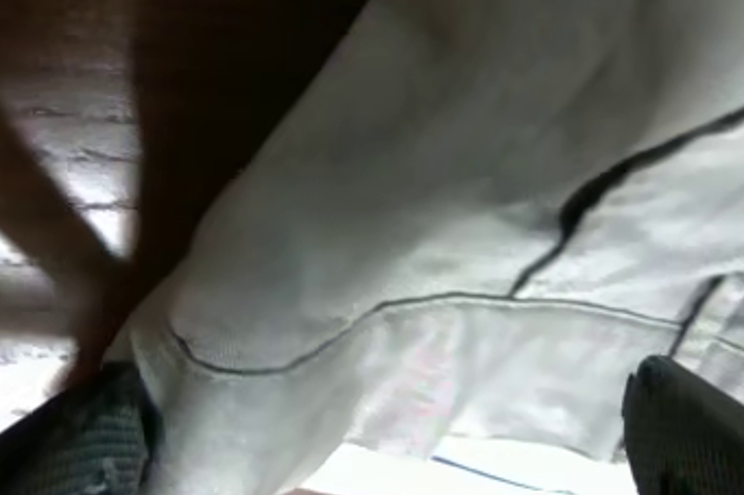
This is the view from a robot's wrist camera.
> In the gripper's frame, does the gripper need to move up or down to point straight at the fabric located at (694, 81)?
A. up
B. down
A
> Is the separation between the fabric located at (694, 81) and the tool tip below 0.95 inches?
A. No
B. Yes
A
